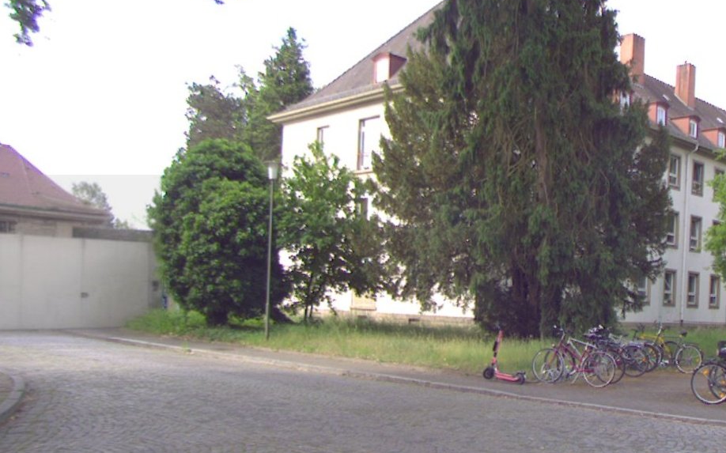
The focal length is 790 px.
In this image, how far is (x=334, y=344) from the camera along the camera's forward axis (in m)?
22.1

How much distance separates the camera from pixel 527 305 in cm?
2442

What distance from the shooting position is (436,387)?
14.5 meters

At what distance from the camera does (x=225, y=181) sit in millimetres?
28251

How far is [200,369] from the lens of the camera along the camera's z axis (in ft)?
53.8

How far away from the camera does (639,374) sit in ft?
55.5

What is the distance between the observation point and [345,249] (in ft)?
102

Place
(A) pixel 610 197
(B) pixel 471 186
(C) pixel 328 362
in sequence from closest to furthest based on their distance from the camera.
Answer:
1. (C) pixel 328 362
2. (A) pixel 610 197
3. (B) pixel 471 186

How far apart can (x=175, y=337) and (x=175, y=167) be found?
5.82m

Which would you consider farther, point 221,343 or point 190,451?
point 221,343

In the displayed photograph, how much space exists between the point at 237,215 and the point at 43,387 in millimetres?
13954

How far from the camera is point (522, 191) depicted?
2137 centimetres

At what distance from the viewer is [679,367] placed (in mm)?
18355

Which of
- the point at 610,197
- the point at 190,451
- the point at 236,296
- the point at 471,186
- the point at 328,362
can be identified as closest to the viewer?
the point at 190,451

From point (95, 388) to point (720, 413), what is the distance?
9.96 meters

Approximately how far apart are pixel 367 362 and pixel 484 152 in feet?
22.4

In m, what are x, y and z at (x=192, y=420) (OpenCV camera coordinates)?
(-2.05, 2.30, 9.88)

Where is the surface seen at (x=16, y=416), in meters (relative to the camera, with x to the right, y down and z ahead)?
(-4.31, 2.34, 10.58)

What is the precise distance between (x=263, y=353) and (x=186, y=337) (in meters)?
6.67

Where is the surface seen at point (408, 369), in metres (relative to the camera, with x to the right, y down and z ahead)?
(1.06, 3.18, 18.09)

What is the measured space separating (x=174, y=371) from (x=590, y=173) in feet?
43.5

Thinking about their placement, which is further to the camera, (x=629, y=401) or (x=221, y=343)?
(x=221, y=343)

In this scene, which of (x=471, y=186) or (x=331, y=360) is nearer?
(x=331, y=360)
